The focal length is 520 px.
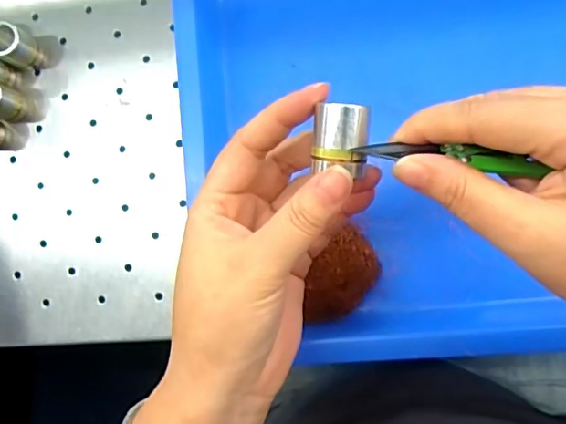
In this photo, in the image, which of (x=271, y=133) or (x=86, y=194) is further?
(x=86, y=194)

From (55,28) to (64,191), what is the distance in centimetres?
11.4

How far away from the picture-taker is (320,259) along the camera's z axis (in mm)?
282

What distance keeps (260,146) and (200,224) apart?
43 millimetres

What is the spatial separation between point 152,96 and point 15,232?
0.433 ft

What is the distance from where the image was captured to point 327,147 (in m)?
0.212

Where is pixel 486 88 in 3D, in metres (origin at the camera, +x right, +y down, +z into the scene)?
(0.133, -0.082, 0.349)

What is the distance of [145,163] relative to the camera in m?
0.343

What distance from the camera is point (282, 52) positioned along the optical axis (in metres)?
0.349

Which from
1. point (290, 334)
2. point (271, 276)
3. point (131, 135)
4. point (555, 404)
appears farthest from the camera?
point (555, 404)

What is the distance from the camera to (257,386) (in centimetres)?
22.5

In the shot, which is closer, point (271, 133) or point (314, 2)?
point (271, 133)

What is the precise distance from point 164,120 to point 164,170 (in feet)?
0.111

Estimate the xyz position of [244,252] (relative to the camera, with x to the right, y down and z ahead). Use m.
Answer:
(-0.016, 0.016, 0.212)

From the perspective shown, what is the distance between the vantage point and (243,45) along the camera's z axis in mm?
339

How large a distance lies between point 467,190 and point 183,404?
14.1cm

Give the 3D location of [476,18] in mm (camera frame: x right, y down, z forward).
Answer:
(124, -125, 340)

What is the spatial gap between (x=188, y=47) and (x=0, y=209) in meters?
0.171

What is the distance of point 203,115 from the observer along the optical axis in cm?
31.3

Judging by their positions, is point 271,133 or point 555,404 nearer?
point 271,133

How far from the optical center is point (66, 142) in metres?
0.349

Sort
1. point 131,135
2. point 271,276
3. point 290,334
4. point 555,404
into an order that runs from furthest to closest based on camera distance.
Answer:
point 555,404, point 131,135, point 290,334, point 271,276

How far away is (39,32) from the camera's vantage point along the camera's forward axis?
35.2cm
